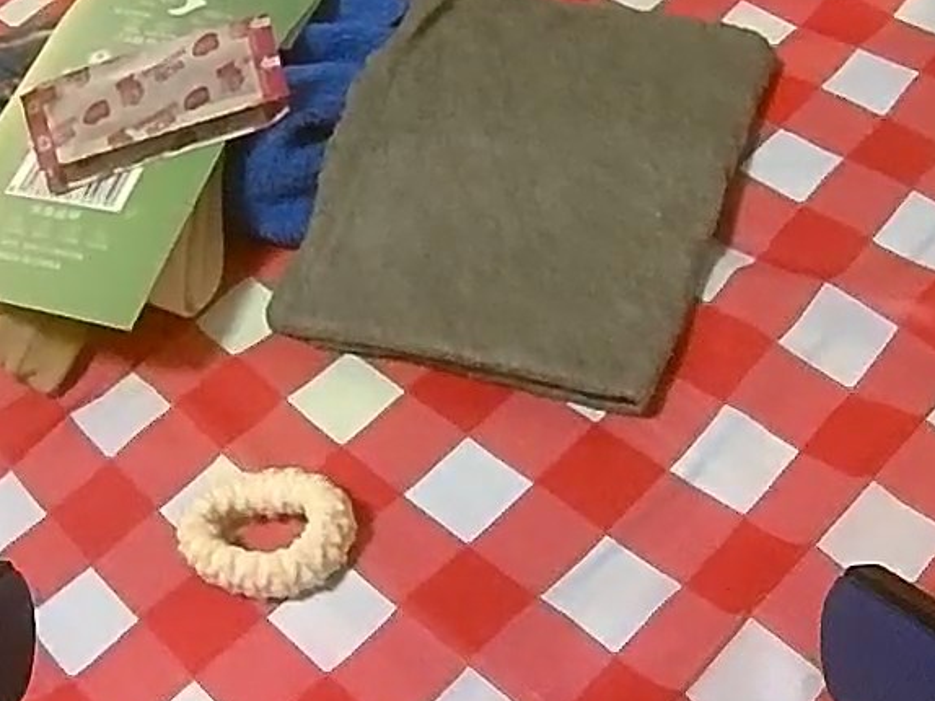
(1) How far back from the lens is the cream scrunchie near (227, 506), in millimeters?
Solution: 351
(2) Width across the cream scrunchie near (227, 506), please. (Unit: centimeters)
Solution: 5.2
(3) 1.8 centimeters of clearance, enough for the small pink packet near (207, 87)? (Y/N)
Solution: N.
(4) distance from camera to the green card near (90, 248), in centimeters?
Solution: 39.2
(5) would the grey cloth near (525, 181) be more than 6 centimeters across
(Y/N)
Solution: Y.
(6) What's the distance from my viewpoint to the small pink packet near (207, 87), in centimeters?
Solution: 40.7
